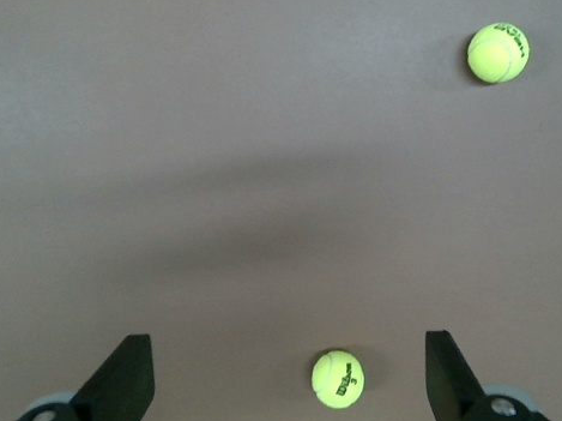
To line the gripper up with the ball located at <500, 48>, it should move 21.3 centimeters to the right and 15.2 centimeters up.
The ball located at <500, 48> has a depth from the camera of 51.0 centimeters.
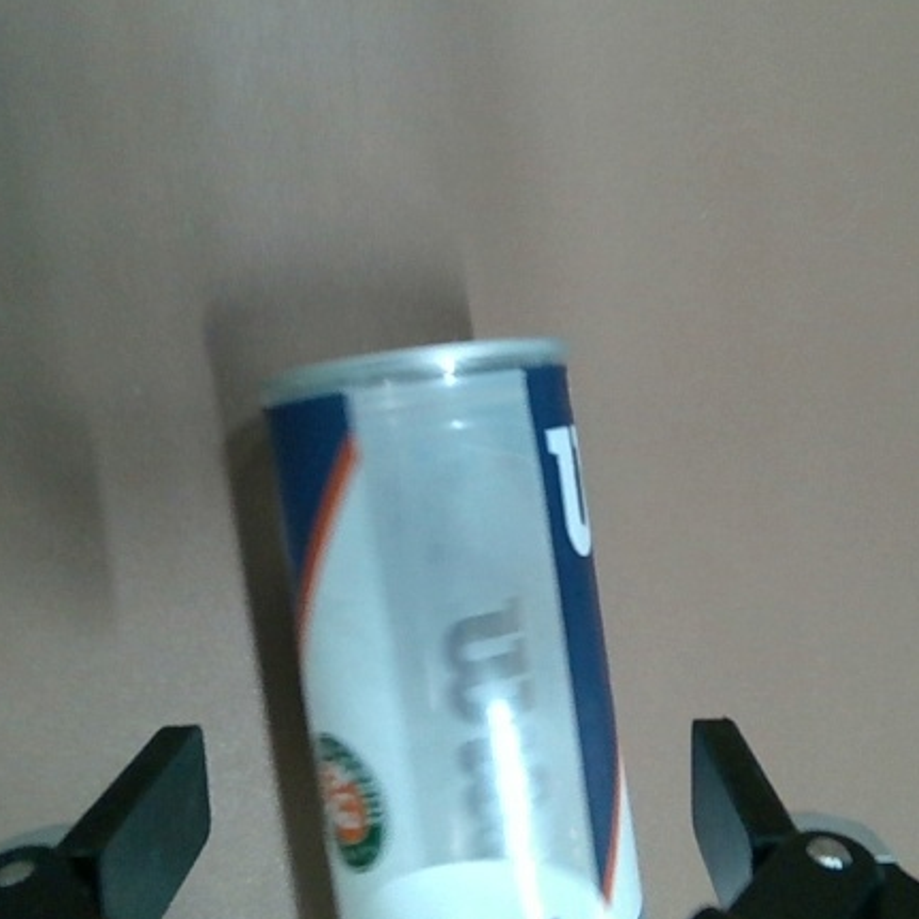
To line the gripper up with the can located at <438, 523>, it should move 0.3 centimeters to the left and 4.2 centimeters up.
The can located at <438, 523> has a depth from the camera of 17.3 centimeters.
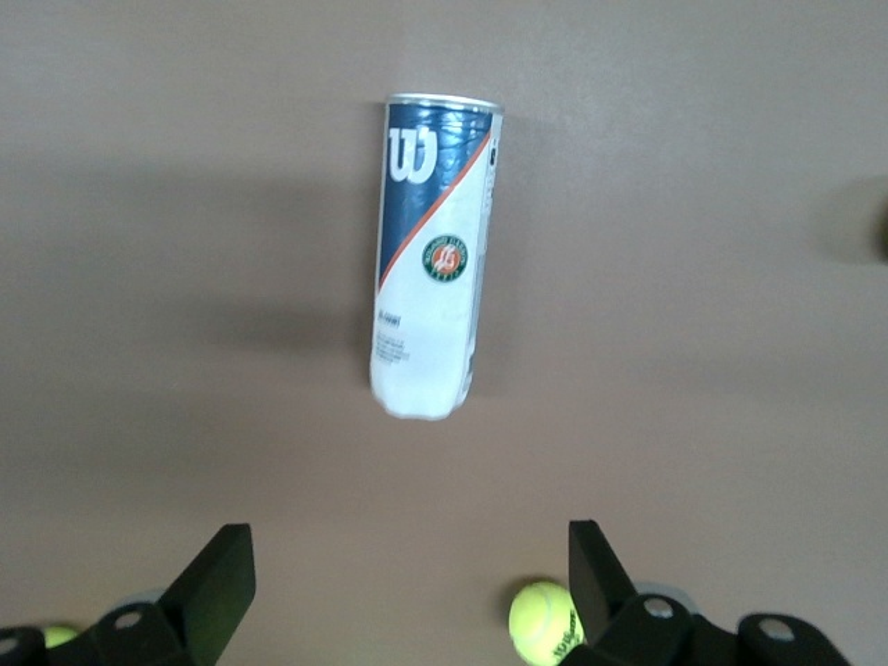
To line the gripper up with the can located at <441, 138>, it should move 0.9 centimeters to the right and 15.7 centimeters up.
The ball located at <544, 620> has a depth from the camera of 46.2 centimeters.
